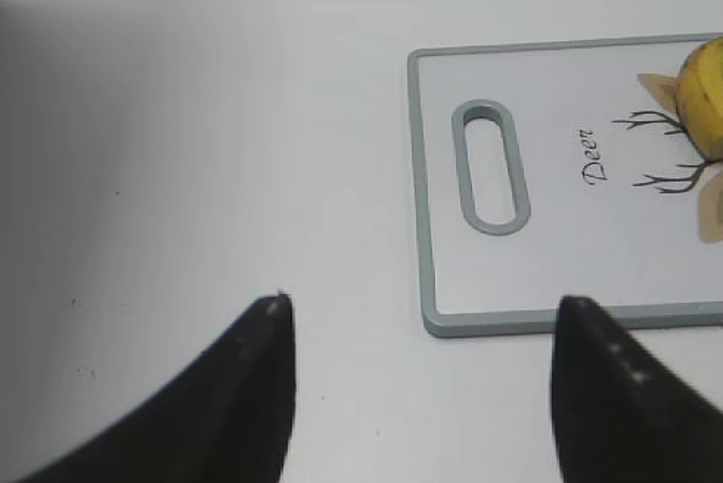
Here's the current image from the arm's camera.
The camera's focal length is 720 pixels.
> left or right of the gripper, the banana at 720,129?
Right, as far as I can tell.
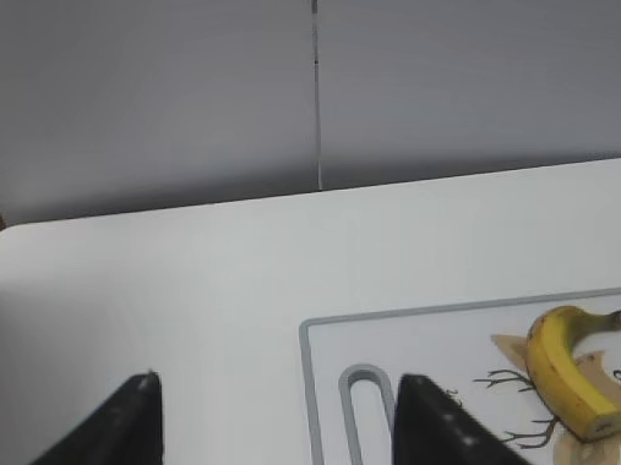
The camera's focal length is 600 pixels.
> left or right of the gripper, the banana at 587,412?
Right, as far as I can tell.
